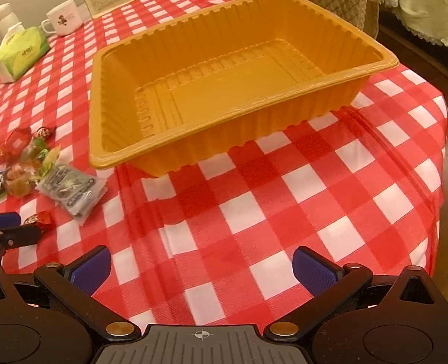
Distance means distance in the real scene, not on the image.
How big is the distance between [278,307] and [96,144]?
0.177m

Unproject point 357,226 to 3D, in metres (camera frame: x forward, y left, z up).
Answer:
(0.196, -0.103, -0.034)

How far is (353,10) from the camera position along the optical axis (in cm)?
70.0

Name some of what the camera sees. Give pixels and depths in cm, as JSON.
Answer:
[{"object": "tray", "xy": [135, 155], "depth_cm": 18.3}]

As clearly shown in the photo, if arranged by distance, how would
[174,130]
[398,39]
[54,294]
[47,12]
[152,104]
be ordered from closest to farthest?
[54,294] < [174,130] < [152,104] < [47,12] < [398,39]

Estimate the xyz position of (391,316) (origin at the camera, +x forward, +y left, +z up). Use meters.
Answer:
(0.057, -0.044, -0.034)

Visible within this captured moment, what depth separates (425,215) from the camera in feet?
0.620

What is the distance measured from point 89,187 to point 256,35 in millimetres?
287

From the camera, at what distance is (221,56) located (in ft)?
1.142

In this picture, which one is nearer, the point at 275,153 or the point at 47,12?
the point at 275,153

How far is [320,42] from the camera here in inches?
11.18

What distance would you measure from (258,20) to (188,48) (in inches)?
4.08

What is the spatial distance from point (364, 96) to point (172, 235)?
244mm

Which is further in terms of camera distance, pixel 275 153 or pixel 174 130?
pixel 275 153

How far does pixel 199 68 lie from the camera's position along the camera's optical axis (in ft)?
1.123

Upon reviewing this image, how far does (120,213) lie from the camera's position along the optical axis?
23.6 cm

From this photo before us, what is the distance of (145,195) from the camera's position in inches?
9.32

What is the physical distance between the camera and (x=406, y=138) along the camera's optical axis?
0.759 ft
